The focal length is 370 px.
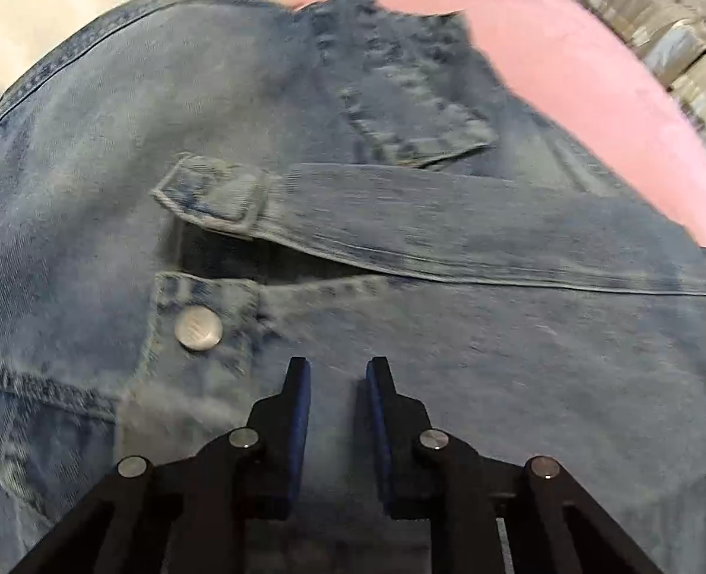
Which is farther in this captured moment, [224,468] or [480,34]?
[480,34]

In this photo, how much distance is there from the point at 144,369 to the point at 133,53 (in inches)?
5.67

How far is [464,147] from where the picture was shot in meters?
0.19

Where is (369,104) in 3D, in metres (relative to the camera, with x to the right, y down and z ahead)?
(0.010, -0.103, 0.188)

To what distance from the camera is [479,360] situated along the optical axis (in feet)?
0.45

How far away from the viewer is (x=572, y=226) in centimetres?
18.4

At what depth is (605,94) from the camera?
32.3 centimetres

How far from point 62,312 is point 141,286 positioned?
0.04m

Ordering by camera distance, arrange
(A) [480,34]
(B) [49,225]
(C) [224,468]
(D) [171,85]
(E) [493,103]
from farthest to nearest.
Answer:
1. (A) [480,34]
2. (E) [493,103]
3. (D) [171,85]
4. (B) [49,225]
5. (C) [224,468]

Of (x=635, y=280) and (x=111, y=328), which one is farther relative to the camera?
(x=635, y=280)

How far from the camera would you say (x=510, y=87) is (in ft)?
0.84

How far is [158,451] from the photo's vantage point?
0.10 metres

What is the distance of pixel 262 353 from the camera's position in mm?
122

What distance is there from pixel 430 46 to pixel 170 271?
0.741 ft

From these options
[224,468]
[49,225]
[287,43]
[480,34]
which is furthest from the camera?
[480,34]

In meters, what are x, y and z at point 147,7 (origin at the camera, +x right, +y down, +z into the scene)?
(-0.104, -0.144, 0.124)

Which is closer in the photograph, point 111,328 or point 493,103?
point 111,328

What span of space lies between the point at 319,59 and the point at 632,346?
0.24 metres

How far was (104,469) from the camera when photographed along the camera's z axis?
0.305 ft

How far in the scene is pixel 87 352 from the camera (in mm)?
107

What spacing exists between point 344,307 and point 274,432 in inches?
2.43

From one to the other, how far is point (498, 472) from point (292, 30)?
0.22 m

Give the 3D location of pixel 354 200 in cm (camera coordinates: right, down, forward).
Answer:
(0.1, -3.5, 14.6)
